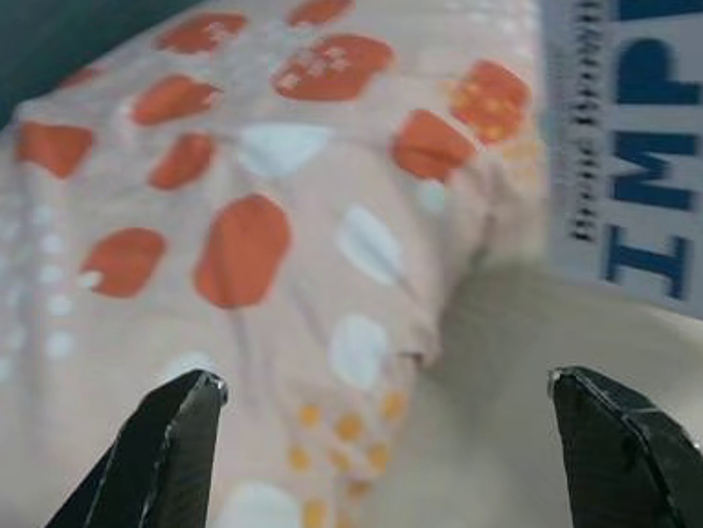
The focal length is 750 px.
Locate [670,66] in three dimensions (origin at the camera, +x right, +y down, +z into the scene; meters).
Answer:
(0.120, -0.074, 0.290)

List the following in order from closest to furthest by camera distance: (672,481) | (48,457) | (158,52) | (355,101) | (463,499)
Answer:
(672,481), (48,457), (463,499), (355,101), (158,52)

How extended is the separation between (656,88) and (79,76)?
42.8 centimetres

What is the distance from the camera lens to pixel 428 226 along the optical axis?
0.450m

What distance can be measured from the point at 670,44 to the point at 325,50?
0.290 metres

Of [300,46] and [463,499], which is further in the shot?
[300,46]

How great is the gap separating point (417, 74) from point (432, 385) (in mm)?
209

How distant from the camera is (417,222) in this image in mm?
446

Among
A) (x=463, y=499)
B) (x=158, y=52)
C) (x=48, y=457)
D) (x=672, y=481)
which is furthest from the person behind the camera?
(x=158, y=52)

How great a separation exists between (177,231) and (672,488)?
35.7 centimetres

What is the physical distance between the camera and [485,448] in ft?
1.408

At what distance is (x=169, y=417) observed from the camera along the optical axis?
91 mm

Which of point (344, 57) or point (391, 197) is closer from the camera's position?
point (391, 197)

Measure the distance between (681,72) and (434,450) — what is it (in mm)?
242

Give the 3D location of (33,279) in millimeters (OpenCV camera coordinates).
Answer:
(-167, 8, 391)

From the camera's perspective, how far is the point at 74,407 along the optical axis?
0.349m

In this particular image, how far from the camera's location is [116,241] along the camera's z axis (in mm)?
408

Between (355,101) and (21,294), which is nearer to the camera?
(21,294)

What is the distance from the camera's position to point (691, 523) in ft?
0.244

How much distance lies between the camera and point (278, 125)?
46.1 cm

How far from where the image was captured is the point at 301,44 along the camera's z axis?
0.542 metres

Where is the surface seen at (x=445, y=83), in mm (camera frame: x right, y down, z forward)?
(63, -121, 515)

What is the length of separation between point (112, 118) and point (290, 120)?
119 millimetres
